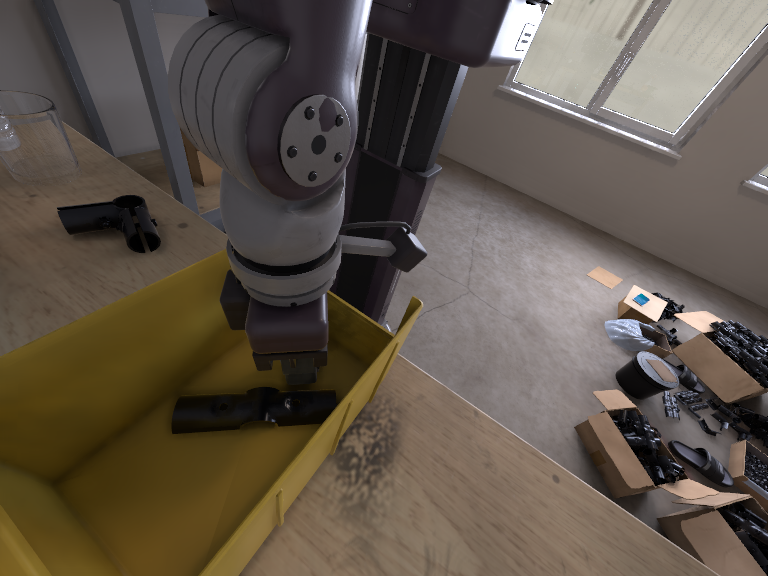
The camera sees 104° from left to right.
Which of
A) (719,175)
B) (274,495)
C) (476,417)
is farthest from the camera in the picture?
(719,175)

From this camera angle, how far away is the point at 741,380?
5.341 ft

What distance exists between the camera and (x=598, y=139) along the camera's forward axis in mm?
2658

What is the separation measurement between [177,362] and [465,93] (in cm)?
354.9

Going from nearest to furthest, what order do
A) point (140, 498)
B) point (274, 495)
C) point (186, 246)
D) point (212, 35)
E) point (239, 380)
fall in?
point (212, 35)
point (274, 495)
point (140, 498)
point (239, 380)
point (186, 246)

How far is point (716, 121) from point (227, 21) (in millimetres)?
3494

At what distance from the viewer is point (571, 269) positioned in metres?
2.342

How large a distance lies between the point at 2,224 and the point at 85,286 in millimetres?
150

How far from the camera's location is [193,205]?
864 mm

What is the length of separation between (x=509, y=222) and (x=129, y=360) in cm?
282.4

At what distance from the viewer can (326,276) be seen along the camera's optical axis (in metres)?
0.187

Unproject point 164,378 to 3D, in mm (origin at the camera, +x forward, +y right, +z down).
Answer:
(251, -181, 75)

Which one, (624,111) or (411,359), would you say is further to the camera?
(624,111)

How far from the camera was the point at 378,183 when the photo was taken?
0.779m

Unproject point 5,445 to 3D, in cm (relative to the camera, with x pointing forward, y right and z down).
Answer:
(17.3, -21.5, 9.0)

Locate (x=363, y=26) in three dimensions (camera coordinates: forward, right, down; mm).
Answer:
(119, -8, -102)

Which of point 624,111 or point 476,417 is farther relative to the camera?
point 624,111

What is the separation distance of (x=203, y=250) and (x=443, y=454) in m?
0.377

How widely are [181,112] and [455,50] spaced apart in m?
0.360

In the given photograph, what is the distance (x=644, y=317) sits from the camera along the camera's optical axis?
194.0 centimetres

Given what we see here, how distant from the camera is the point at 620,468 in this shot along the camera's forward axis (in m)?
1.113

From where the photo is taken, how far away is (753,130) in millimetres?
2180

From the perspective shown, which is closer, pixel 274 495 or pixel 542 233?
pixel 274 495
